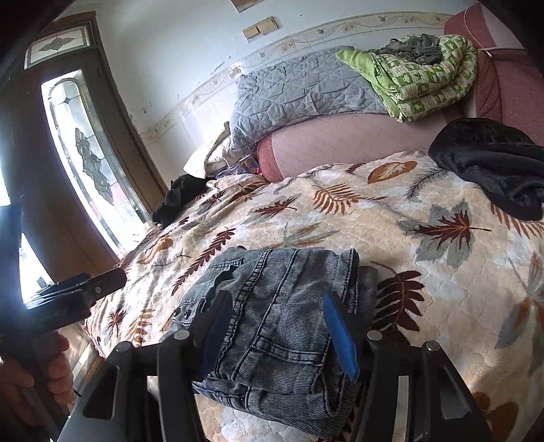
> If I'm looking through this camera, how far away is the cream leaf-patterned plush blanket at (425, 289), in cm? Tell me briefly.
Somewhere near 18.6cm.
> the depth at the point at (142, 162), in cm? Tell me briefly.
116.4cm or so.
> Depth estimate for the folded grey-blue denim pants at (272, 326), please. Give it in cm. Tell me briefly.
Looks like 18.6cm.
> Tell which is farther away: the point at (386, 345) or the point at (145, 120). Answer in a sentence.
The point at (145, 120) is deeper.
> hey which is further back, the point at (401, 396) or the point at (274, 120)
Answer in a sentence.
I think the point at (274, 120).
